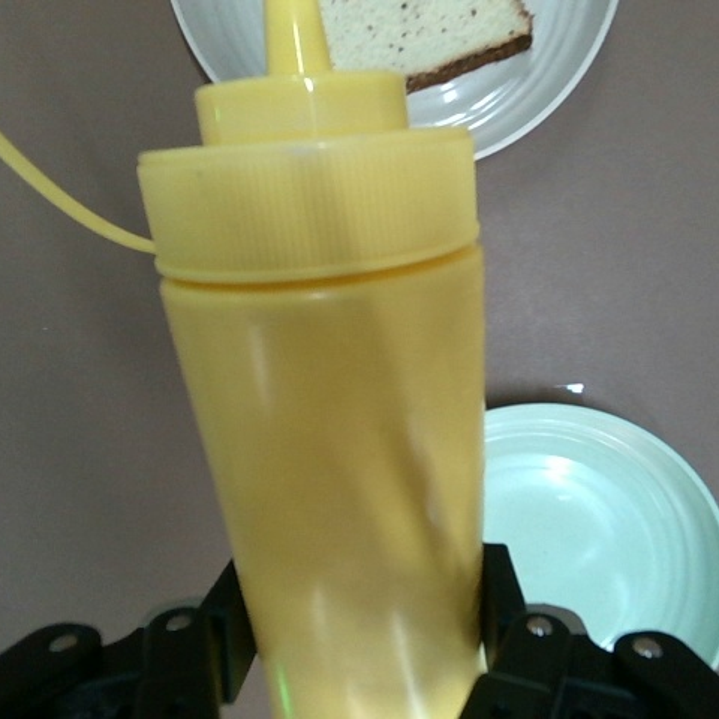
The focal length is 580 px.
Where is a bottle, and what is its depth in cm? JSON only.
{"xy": [315, 232], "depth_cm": 7.5}
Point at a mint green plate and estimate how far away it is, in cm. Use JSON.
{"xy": [611, 528], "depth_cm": 29.9}
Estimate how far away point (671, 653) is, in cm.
10.3
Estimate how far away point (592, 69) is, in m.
0.278
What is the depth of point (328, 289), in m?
0.078
